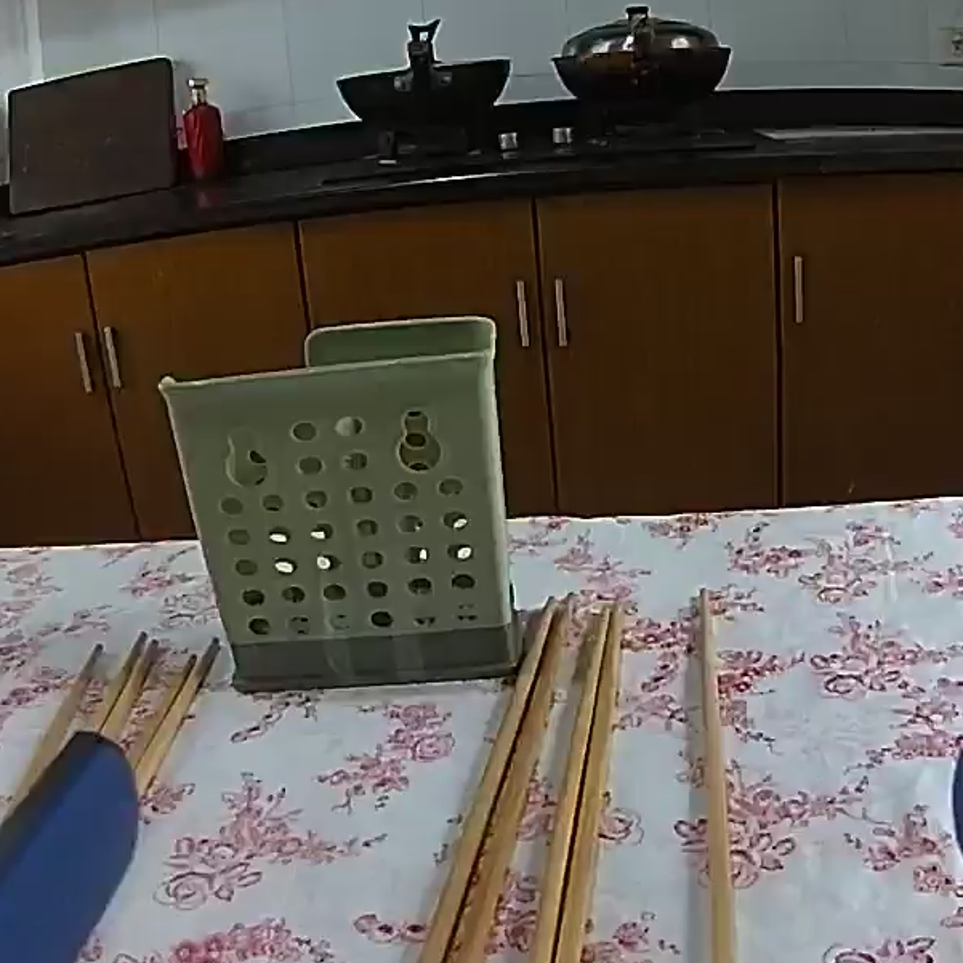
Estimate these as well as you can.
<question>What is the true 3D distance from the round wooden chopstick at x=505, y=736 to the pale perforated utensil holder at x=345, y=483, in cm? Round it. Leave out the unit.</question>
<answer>11</answer>
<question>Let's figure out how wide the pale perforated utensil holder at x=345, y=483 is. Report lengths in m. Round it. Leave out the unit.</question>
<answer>0.12</answer>
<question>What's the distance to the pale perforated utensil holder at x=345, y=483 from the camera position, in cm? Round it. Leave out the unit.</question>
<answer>37</answer>
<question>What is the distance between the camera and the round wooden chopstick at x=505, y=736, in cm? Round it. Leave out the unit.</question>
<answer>36</answer>
